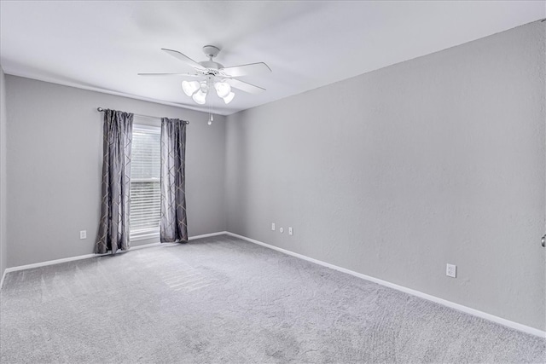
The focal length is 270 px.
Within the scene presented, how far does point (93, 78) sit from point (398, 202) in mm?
4052

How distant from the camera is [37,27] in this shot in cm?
224

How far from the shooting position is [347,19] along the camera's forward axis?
2094mm

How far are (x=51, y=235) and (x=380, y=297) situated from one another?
167 inches

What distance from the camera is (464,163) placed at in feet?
8.17

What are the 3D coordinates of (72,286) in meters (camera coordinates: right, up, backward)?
(-2.22, -1.16, -2.98)

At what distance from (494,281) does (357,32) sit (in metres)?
2.45

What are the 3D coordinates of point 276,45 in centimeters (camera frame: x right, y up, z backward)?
(4, 129, -254)

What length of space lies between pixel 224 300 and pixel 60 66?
3198mm

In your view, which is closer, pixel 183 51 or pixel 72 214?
pixel 183 51

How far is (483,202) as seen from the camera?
2.39m

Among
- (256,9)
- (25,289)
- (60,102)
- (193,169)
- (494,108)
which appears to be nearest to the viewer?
(256,9)

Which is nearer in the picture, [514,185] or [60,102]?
[514,185]

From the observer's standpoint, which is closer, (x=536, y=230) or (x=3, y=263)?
(x=536, y=230)

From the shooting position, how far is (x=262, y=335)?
2123 mm

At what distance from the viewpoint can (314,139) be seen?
3.85 m

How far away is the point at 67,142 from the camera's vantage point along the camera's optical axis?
3768 mm

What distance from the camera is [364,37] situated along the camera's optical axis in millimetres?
2385

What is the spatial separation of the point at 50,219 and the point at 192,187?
2.11m

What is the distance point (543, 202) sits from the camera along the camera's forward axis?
211 centimetres

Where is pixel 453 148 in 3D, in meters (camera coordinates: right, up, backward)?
(1.72, 0.32, -2.55)

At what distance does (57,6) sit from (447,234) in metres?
3.77

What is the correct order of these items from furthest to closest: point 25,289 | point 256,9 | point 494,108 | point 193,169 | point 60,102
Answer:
point 193,169 > point 60,102 > point 25,289 > point 494,108 > point 256,9
